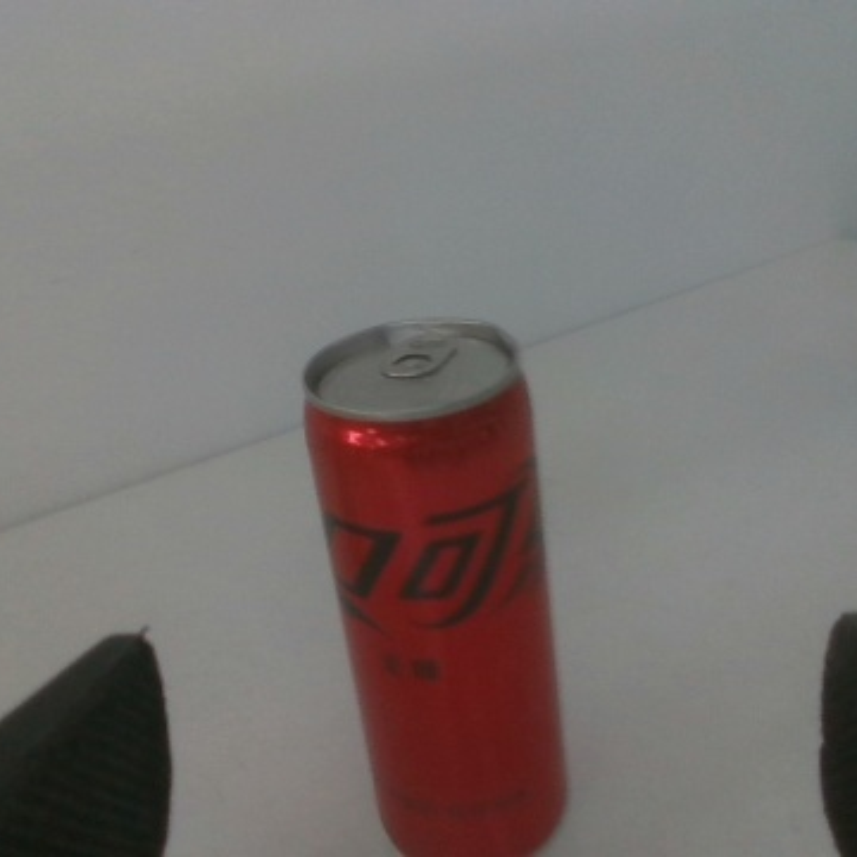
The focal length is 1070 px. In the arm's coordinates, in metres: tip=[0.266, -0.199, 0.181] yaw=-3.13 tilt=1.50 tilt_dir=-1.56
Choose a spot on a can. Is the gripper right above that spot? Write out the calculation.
Can: pixel (429, 584)
Going straight down, the gripper lands: below the image
Gap right in the image ~ -0.015 m
Gap up in the image ~ 0.116 m
Image right, in the arm's axes = (cos(yaw), sin(yaw)) = (cos(-3.13), sin(-3.13)) = (-1.000, -0.012)
Image up, in the arm's axes = (-sin(yaw), cos(yaw)) = (0.012, -1.000)
Move = gap right * image right + gap up * image up = -0.015 * (-1.000, -0.012) + 0.116 * (0.012, -1.000) = (0.016, -0.116) m
Target = tip + move = (0.266, -0.199) + (0.016, -0.116) = (0.282, -0.315) m
Length of the move = sqrt(0.016**2 + (-0.116)**2) = 0.117 m
Lined up (within 0.02 m)? 0.117 >= 0.02, so no
